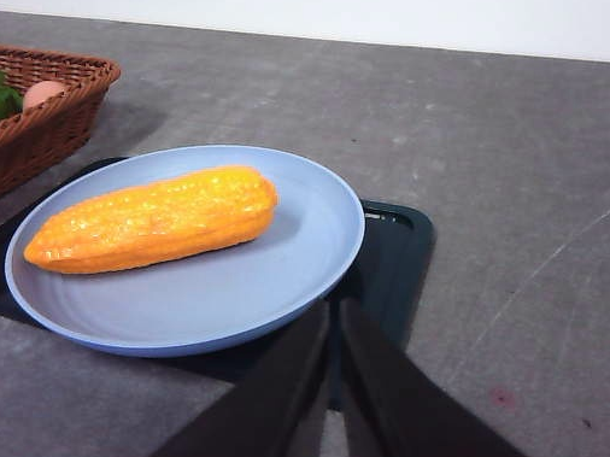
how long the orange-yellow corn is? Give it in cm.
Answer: 13.8
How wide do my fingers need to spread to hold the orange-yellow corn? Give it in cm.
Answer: 4.5
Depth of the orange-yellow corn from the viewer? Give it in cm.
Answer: 30.0
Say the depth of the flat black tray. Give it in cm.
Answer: 34.3
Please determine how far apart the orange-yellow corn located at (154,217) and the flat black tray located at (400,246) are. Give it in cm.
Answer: 14.9
